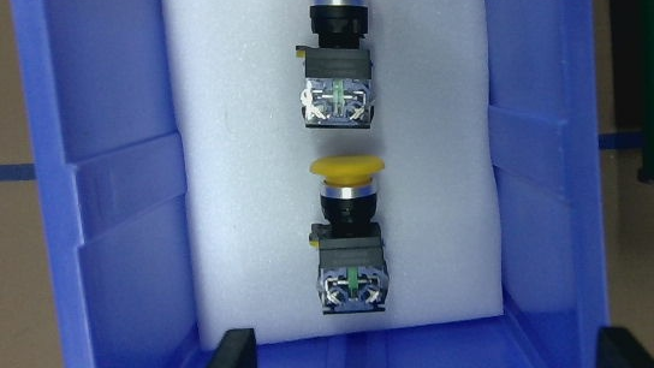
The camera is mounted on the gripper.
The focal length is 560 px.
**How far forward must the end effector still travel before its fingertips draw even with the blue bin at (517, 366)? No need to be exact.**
0.11 m

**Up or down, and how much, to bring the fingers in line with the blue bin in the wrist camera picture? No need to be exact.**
Down 0.07 m

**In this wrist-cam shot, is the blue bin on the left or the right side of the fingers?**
Right

